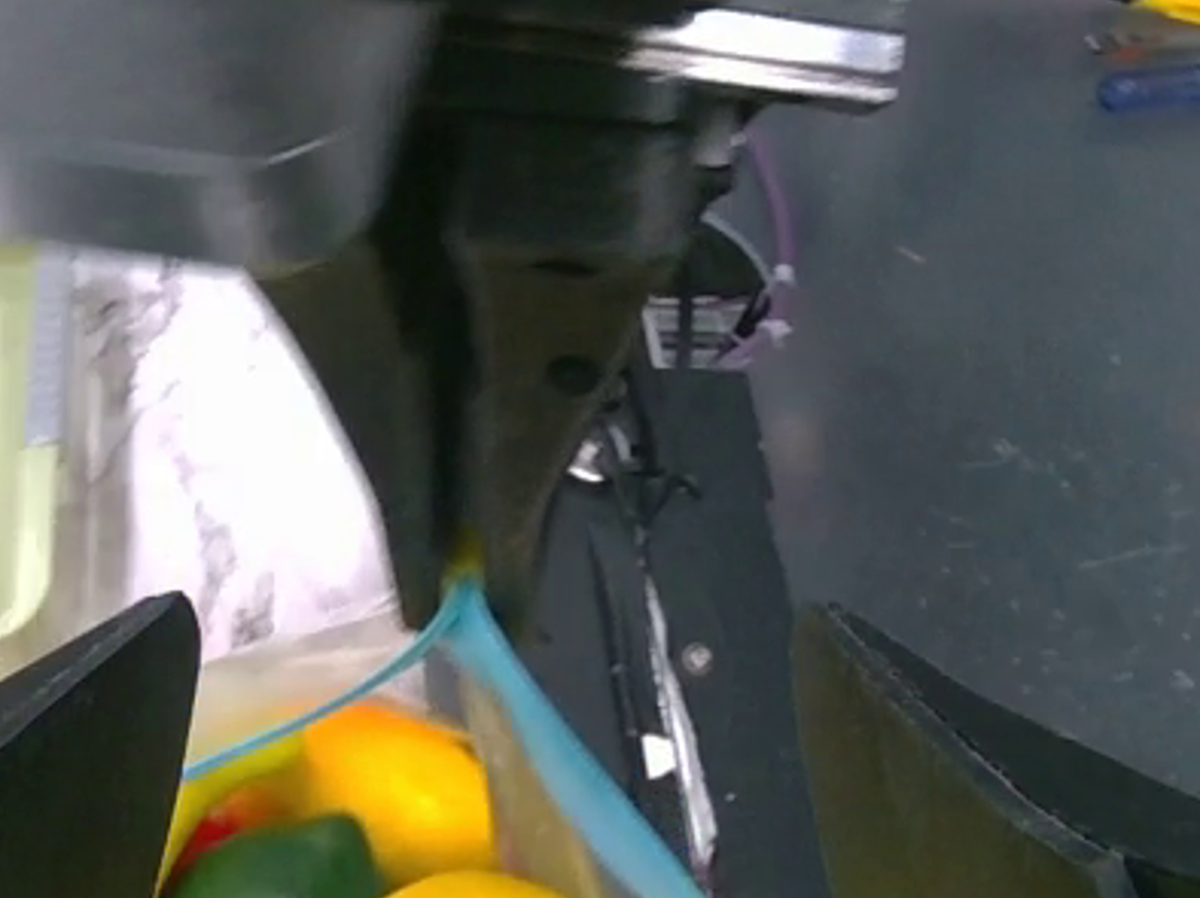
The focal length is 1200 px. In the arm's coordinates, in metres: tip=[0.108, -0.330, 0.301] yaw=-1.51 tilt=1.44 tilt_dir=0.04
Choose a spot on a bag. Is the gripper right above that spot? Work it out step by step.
Bag: at (574, 835)
Going straight down, the gripper lands at: (414, 864)
Error right in the picture ≈ 0.024 m
Error up in the picture ≈ -0.006 m, ignoring height (the point only appears above the landing spot because of the viewpoint)
Picture right, in the arm's axes = (cos(yaw), sin(yaw)) = (cos(-1.51), sin(-1.51)) = (0.061, -0.998)
Picture up, in the arm's axes = (-sin(yaw), cos(yaw)) = (0.998, 0.061)
Move = error right × picture right + error up × picture up = 0.024 × (0.061, -0.998) + (-0.006) × (0.998, 0.061) = (-0.005, -0.024) m
New position = tip + move = (0.108, -0.330) + (-0.005, -0.024) = (0.103, -0.354) m
Length of the move = √((-0.005)² + (-0.024)²) = 0.025 m
Lined up (within 0.02 m)? 0.025 ≥ 0.02, so no
